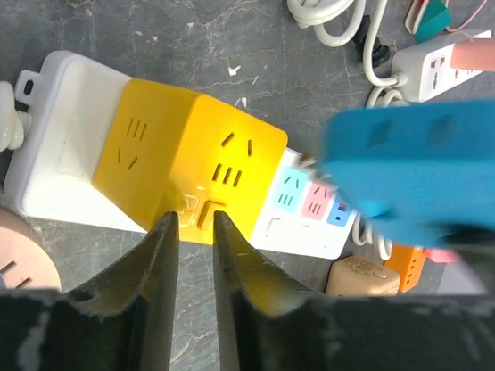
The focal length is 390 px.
To get the long white power strip at 72,92 sharp after focusing on the socket strip at 421,61, would the focus have to move farther out?
=> no
For the quickest grab of the long white power strip at 72,92, should the gripper parked at the right or left edge of the picture be used?
=> left
On the horizontal interval spanning the centers of the long white power strip at 72,92 and the socket strip at 421,61, which end, right or left, is the long white power strip at 72,92 at?
=> left
If this image were rotated a full 360 degrees, on which side of the chunky yellow plastic plug block at 190,156 would the socket strip at 421,61 be, right or left?
=> right
If a depth image from this camera shows near things brighter, would the socket strip at 421,61 appear darker than the long white power strip at 72,92?
=> yes
In a coordinate system for this image where y increases upward, would the long white power strip at 72,92 get a lower y value than the chunky yellow plastic plug block at 190,156?
=> no
